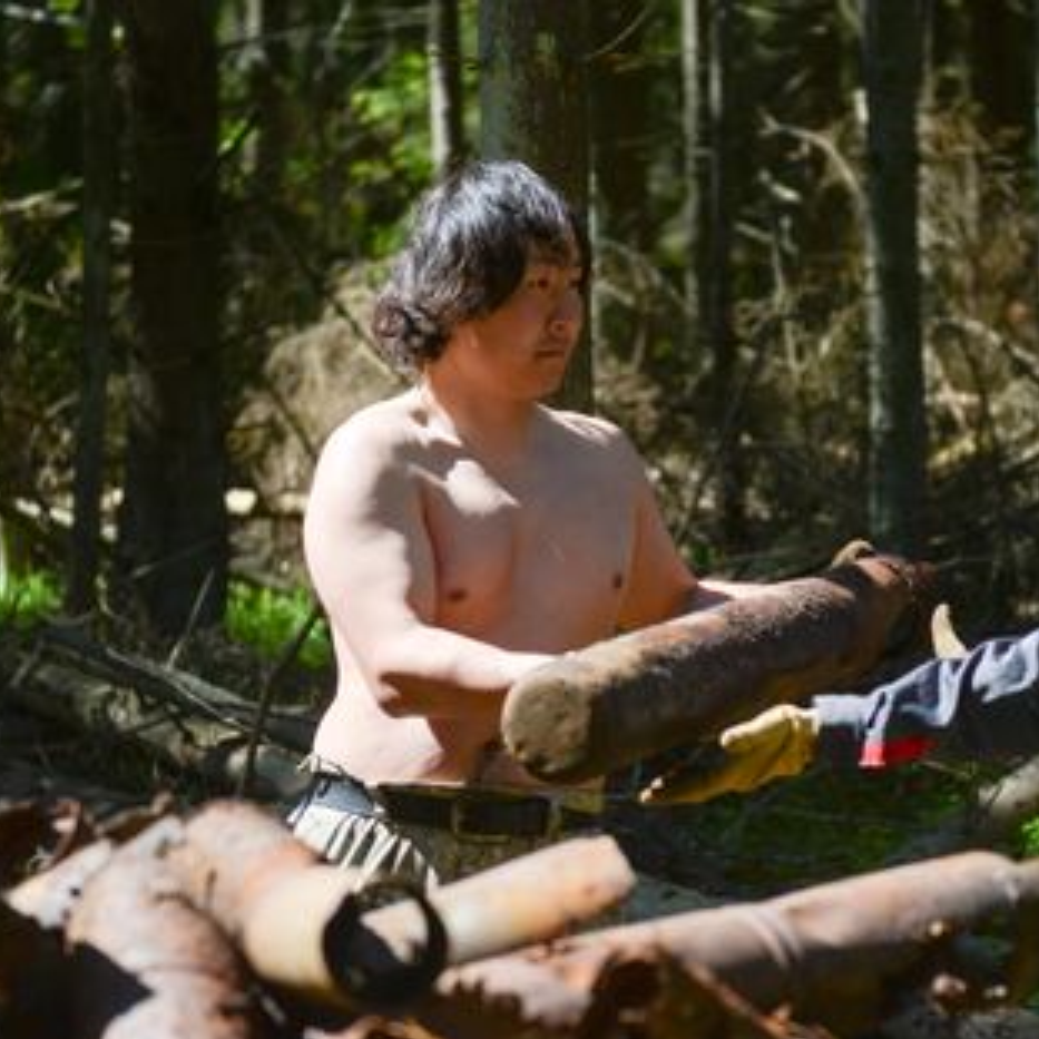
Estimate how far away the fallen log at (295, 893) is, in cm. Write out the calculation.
Edge pixels: (178, 852), (435, 980)
Physical size ≈ 38.5 cm
Size in pixels = √((435 - 178)² + (980 - 852)²) = 287 px
Focal length ≈ 2840 px
Distance from the camera = focal length × physical size / size in pixels = 2840 × 38.5 / 287 = 381.0 cm
